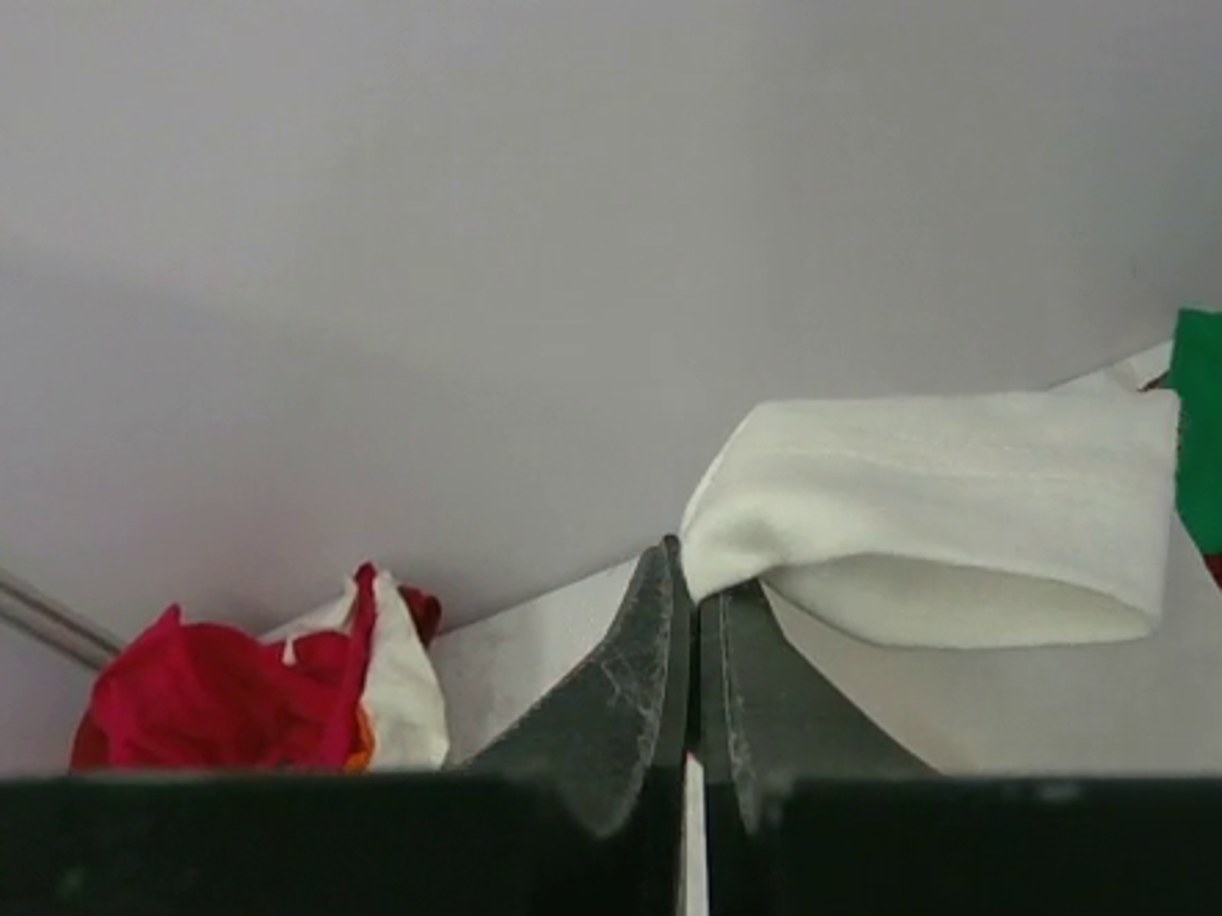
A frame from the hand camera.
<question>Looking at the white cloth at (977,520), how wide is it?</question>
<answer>32 millimeters</answer>
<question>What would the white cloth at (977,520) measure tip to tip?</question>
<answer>I'd put the white cloth at (977,520) at 61 millimeters.</answer>
